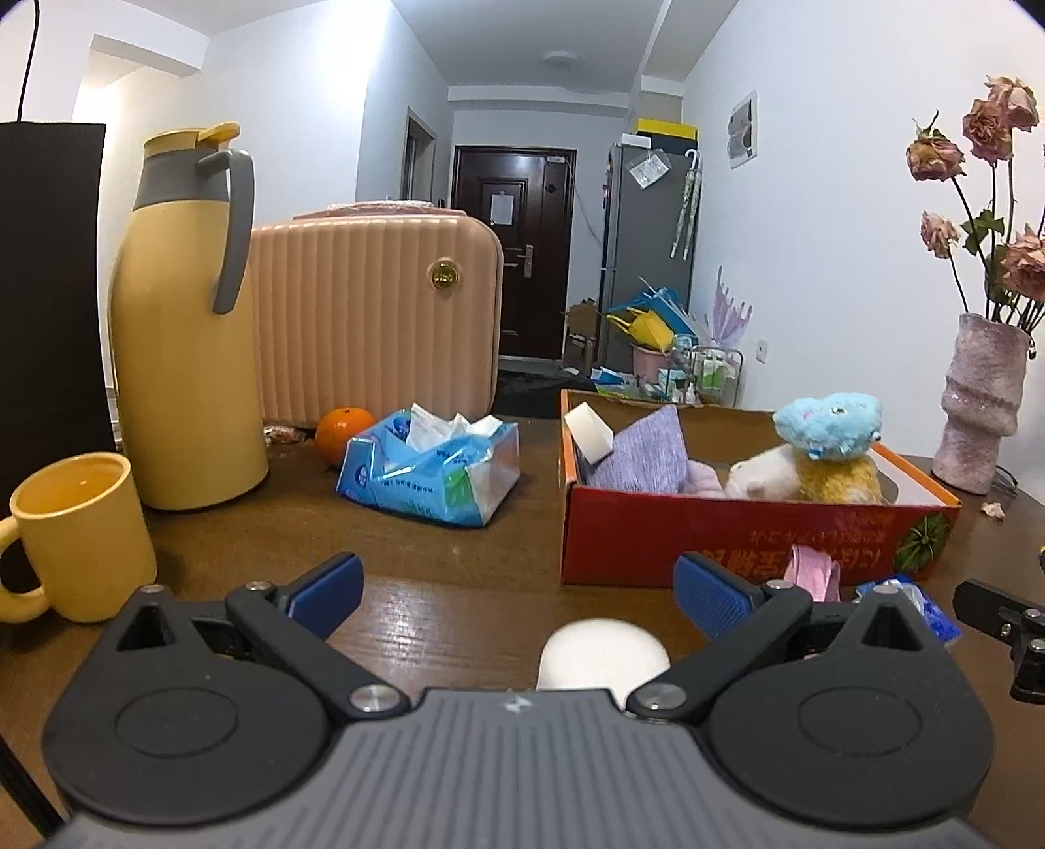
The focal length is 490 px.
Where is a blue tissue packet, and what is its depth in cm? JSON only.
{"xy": [432, 464], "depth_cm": 36.8}
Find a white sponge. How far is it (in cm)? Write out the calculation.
Pixel: (588, 435)
Edges: (572, 409), (606, 456)
Size in the image = √((606 − 572)² + (456 − 409)²) = 58 px
True size ≈ 4.5 cm
Depth = focal length × true size / size in the image = 490 × 4.5 / 58 = 38.0 cm
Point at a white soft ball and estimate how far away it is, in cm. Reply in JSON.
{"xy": [601, 654], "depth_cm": 20.3}
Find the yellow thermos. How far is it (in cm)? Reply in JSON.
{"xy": [183, 327], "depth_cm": 29.5}
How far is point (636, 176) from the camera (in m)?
2.659
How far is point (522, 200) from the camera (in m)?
4.363
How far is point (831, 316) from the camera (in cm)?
124.8
